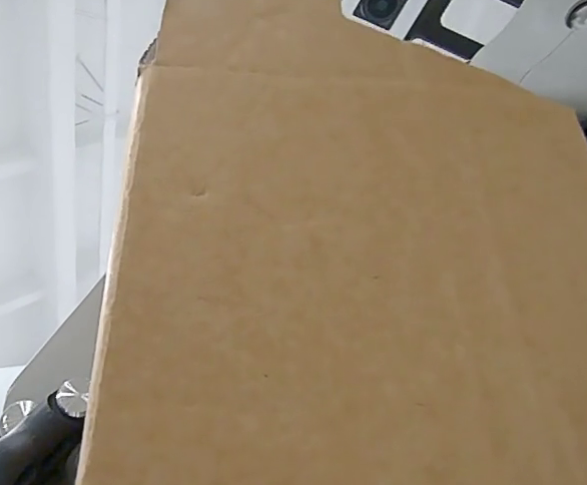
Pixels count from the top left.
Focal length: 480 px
What is the distance between the camera and the spot at pixel (518, 134) in inches? Round it.
=> 4 in
From this vantage point, how far off is the spot at pixel (175, 272) in inches? Round it.
=> 3 in
What distance is there between the spot at pixel (518, 134) and the spot at pixel (0, 293) in inches? Round it.
=> 168 in
How much greater is the camera distance to the spot at pixel (559, 190) than to the spot at pixel (258, 239) in inches? Round it.
=> 1 in
Determine the additional camera distance of the spot at pixel (0, 293) over the spot at pixel (388, 364). (in inches) Round it.
=> 137 in
